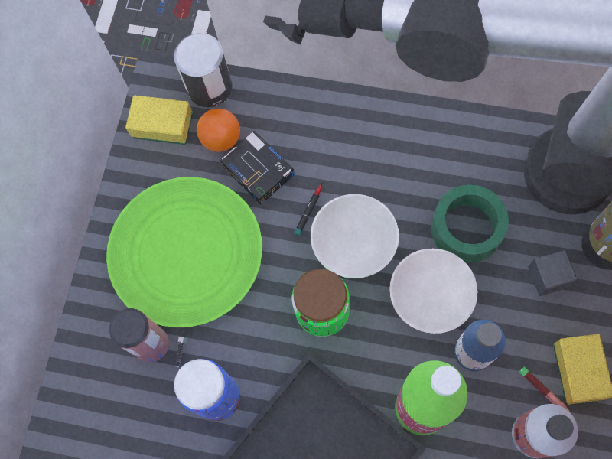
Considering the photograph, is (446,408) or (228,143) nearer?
(446,408)

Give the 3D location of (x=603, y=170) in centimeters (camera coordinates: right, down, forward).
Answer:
(39.5, -7.9, 106.3)

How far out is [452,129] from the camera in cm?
126.2

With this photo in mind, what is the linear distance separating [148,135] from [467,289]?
0.545 meters

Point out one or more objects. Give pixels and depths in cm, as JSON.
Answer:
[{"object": "sponge", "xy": [159, 119], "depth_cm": 125.0}, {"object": "jar", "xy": [206, 389], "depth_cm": 100.4}]

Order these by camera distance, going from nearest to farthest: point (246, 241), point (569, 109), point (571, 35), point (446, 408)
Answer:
point (571, 35), point (446, 408), point (569, 109), point (246, 241)

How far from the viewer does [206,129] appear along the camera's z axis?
3.988ft

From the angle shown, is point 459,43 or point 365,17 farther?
point 365,17

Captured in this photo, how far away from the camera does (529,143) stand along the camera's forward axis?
1248 millimetres

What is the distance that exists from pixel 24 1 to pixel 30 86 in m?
0.121

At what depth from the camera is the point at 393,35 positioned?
3.047 ft

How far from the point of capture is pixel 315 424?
1131 millimetres

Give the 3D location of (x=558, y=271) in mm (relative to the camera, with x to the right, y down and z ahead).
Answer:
(357, 59, 1136)

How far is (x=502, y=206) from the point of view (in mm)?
1168

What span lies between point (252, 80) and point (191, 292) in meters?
0.363

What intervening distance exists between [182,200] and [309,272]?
0.868ft

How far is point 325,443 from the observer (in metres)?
1.122

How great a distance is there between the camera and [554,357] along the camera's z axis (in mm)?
1145
